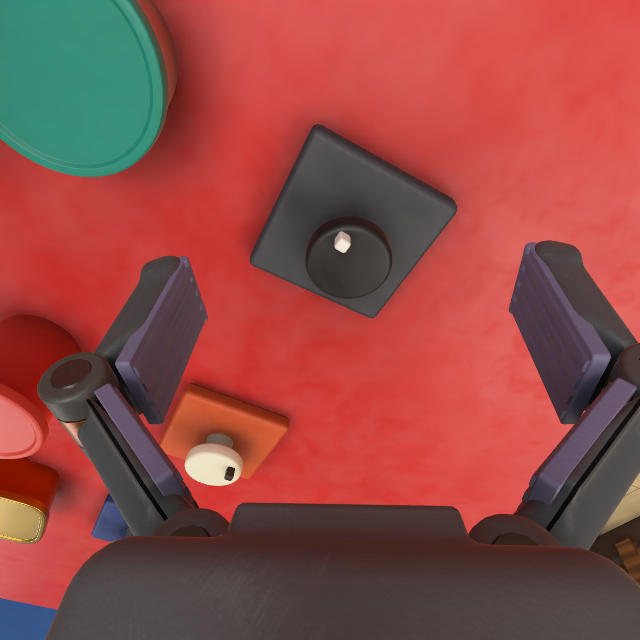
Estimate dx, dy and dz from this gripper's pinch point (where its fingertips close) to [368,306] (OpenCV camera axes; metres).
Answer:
(0.028, 0.001, 0.208)

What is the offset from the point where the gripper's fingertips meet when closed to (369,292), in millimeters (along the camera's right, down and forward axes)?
(23, -6, 158)

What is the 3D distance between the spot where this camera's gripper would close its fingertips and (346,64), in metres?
0.183

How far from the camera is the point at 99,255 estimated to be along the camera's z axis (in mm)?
346

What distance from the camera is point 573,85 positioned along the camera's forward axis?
0.259m

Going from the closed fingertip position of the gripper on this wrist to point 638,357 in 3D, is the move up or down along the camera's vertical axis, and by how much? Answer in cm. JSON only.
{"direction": "down", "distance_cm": 1.9}

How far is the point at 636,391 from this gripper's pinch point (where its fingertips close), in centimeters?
7.6

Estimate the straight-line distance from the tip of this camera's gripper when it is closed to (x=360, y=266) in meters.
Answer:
0.148

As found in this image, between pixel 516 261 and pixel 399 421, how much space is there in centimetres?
20.5

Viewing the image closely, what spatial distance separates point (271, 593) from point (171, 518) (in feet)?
0.092

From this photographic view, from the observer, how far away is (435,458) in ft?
1.624

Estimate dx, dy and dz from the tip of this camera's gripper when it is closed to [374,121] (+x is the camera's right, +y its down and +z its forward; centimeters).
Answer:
(2.4, -11.2, 14.1)

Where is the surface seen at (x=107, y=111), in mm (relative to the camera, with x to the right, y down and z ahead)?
(-108, -106, 223)

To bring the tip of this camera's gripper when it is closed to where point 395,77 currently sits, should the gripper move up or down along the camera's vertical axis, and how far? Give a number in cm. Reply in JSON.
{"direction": "up", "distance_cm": 13.1}

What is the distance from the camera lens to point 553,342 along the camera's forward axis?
0.106 m

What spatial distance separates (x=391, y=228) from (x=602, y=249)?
16.1 centimetres

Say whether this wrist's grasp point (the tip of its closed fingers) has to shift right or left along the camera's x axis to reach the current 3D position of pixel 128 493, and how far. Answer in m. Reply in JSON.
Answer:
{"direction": "left", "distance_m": 0.046}

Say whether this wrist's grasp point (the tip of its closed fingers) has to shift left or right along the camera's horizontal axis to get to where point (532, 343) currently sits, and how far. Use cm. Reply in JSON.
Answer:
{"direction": "right", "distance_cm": 4.8}

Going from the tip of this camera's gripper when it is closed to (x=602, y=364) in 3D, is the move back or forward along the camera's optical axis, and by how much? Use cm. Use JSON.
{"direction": "back", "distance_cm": 4.4}

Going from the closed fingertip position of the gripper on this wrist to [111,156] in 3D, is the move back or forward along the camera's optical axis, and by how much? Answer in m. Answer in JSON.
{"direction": "forward", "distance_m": 0.102}
